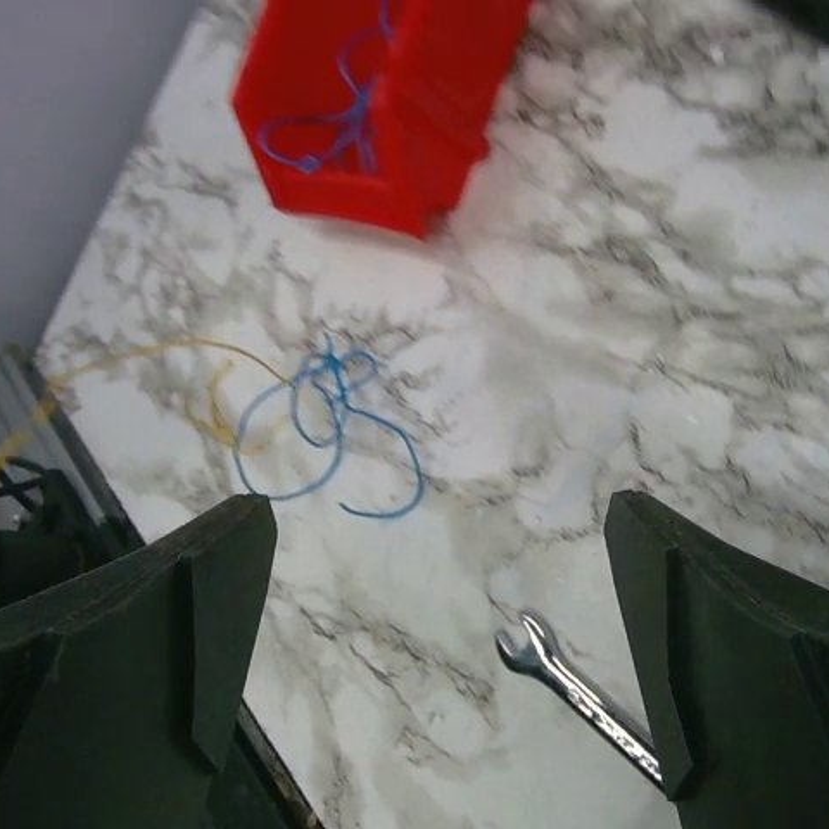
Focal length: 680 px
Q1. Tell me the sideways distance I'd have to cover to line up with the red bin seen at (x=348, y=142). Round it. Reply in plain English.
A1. Best guess: 6 centimeters left.

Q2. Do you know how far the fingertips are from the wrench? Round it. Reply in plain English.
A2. My estimate: 16 centimeters.

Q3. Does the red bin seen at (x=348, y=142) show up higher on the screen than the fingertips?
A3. Yes.

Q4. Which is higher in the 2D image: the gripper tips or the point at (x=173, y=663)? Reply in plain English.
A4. The gripper tips are higher in the 2D image.

